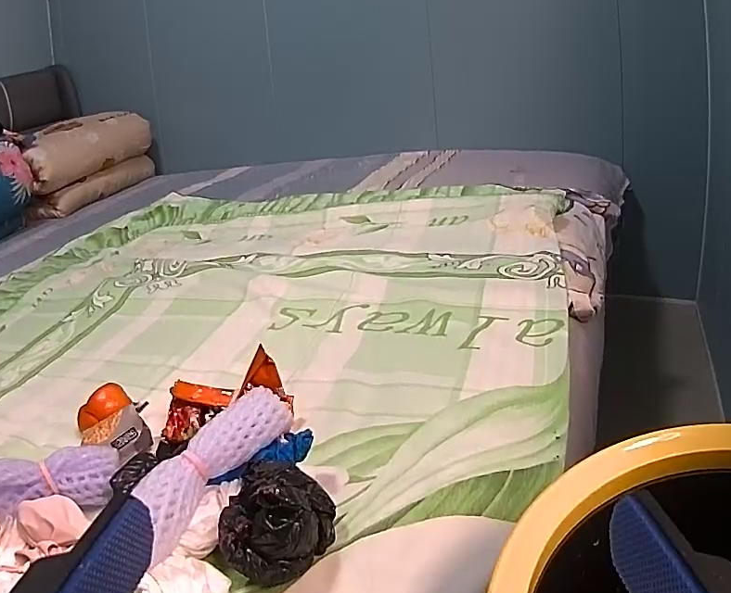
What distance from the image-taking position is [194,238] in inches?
42.42

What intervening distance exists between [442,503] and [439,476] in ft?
0.09

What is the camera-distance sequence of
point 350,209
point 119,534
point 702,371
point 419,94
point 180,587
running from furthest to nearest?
point 419,94 → point 702,371 → point 350,209 → point 180,587 → point 119,534

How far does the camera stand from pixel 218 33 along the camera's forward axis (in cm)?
195.8

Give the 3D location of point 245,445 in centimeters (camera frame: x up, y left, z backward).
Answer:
(-9.7, 7.9, -36.0)

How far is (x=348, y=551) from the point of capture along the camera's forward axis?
0.33 m

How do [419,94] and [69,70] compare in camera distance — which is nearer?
[419,94]

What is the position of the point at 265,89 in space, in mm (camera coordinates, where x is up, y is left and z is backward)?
(762, 367, -1979)

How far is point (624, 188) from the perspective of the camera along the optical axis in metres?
1.52

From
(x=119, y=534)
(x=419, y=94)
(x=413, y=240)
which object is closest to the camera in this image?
(x=119, y=534)

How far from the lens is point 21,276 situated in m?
1.10

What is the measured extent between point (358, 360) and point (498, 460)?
0.20 meters

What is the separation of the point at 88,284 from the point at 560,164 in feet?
3.85

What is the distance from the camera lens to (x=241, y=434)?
36.1cm

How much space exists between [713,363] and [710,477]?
1.22 metres

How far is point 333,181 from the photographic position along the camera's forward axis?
1580mm

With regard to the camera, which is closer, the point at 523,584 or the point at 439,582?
the point at 523,584

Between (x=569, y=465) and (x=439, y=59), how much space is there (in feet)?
5.13

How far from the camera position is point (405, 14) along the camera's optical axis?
167.8 centimetres

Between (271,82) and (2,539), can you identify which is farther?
(271,82)

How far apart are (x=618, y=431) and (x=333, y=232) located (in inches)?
28.92

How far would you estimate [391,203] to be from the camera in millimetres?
1032

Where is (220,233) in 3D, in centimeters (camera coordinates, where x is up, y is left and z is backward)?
(12.5, 28.1, -107.8)
